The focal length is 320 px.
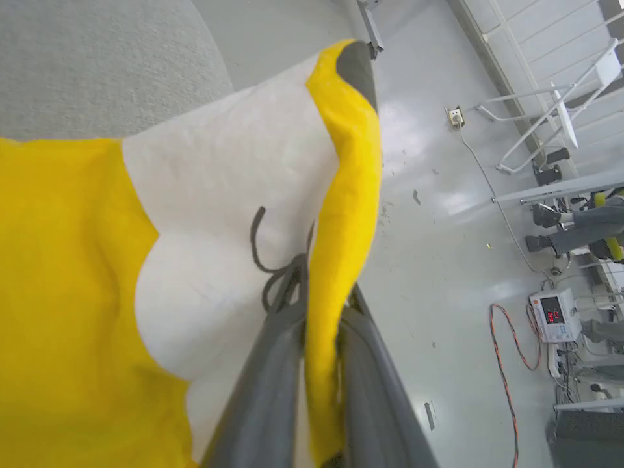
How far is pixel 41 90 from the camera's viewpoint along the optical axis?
147 millimetres

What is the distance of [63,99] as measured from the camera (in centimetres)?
15.4

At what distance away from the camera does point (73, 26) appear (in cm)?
17.0

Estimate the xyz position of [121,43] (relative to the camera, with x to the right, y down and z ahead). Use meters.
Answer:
(-0.115, -0.116, 0.190)

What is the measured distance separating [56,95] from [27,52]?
0.024 meters

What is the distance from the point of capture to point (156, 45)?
211 millimetres

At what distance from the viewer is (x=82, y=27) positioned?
17.4cm

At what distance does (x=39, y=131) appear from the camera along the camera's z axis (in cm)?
14.2

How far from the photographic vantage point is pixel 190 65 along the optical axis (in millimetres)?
231

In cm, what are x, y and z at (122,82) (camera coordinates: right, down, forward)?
(-10.9, -8.7, 18.1)

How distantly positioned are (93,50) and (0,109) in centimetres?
6.5

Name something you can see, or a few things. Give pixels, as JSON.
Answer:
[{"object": "garment", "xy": [20, 260]}, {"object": "meter", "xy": [552, 315]}]

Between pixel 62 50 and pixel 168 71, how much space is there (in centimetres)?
6.2

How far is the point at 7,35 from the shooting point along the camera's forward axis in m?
0.142
